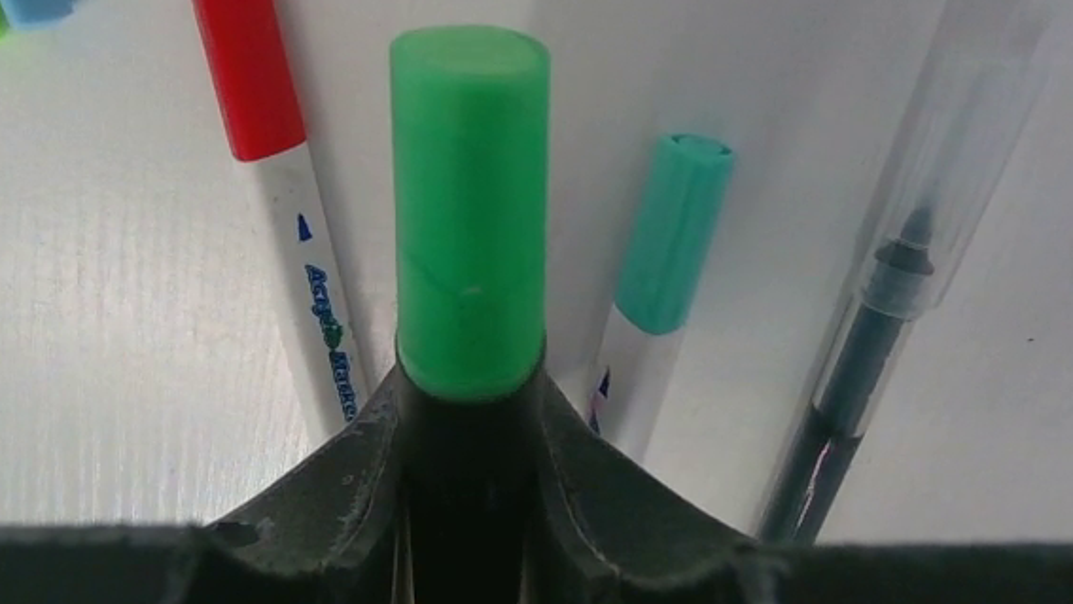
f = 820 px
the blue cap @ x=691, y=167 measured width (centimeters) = 1.2
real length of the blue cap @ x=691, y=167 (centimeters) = 3.2
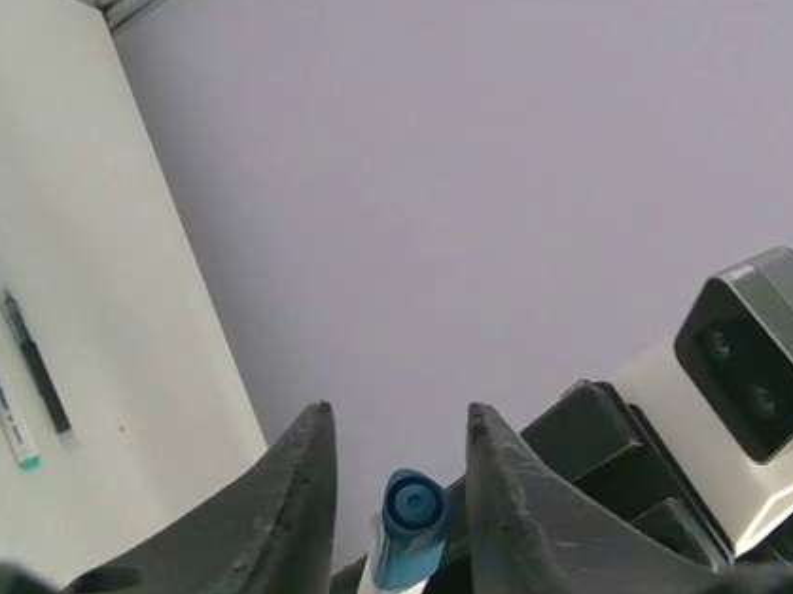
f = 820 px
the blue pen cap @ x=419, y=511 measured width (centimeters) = 1.1
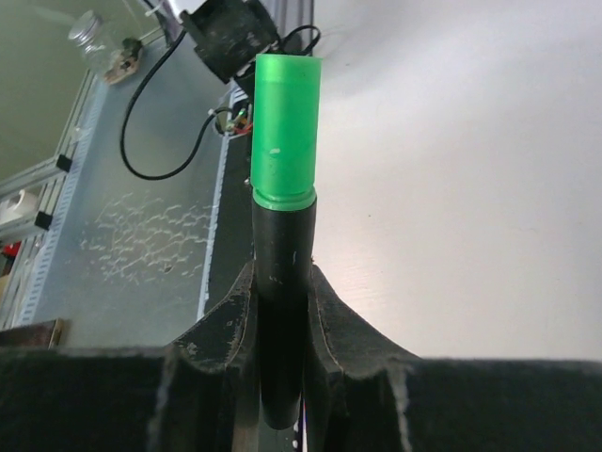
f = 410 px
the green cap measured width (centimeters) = 1.4
